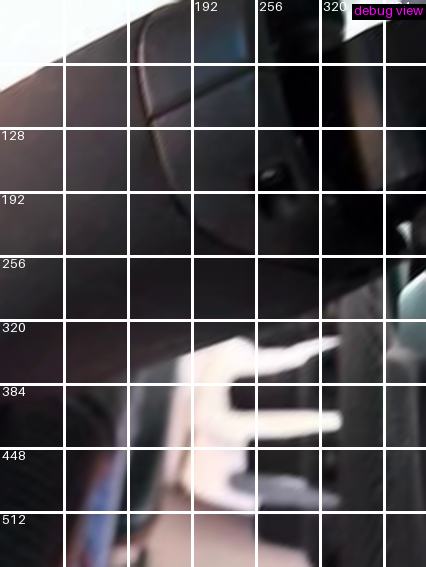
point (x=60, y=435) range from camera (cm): 7.5
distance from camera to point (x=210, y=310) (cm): 6.7
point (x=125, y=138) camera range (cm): 6.5
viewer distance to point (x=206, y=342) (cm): 7.2
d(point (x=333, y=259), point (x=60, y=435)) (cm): 4.6
